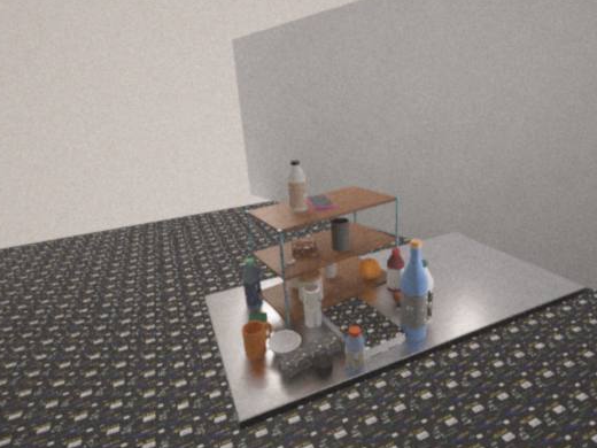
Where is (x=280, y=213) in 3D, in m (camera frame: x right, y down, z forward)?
(-0.059, -0.036, 1.198)

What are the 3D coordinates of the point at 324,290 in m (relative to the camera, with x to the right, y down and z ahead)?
(0.098, 0.248, 1.326)

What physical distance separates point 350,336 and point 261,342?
26.4cm

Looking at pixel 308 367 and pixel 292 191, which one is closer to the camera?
pixel 308 367

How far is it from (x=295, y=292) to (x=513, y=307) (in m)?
0.736

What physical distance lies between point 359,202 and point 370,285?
0.323m

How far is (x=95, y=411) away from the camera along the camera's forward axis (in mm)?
2036

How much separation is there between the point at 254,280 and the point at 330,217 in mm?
345

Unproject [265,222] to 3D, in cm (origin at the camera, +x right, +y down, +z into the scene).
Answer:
(-10.3, -0.4, 112.2)

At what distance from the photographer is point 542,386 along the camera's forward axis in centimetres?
194.8

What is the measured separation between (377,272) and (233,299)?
0.550m

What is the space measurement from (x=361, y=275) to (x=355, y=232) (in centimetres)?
17.1

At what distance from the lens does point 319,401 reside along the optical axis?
1.977m

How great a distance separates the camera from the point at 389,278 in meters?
1.282

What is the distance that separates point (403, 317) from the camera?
1.040 m

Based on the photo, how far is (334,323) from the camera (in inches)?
43.22

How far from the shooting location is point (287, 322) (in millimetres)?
1150

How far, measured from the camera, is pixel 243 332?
39.64 inches

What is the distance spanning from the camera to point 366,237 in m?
1.357
